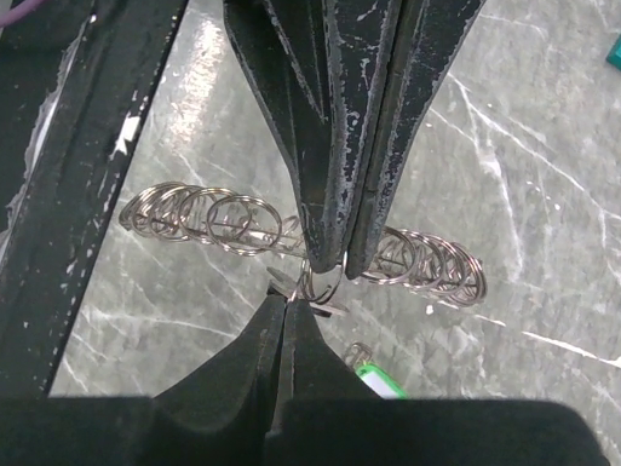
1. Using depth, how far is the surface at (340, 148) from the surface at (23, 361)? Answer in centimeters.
38.3cm
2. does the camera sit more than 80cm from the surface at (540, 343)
no
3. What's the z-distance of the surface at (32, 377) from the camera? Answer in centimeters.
39.9cm
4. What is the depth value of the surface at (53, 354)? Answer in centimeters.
40.0cm
